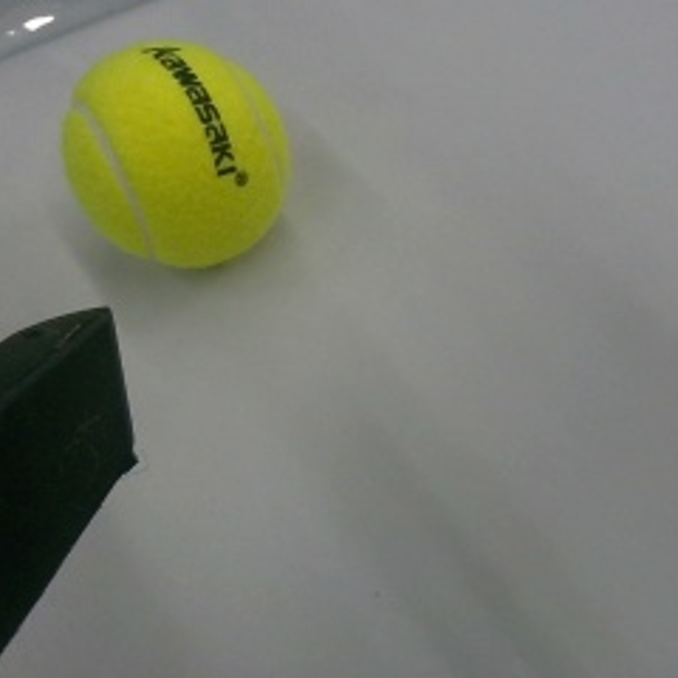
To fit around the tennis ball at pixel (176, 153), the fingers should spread 6 cm.
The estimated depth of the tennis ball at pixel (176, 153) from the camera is 16 cm.
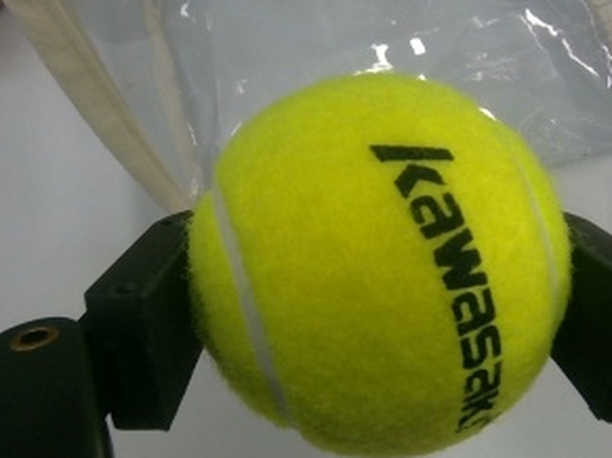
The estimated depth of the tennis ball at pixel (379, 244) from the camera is 6 cm.
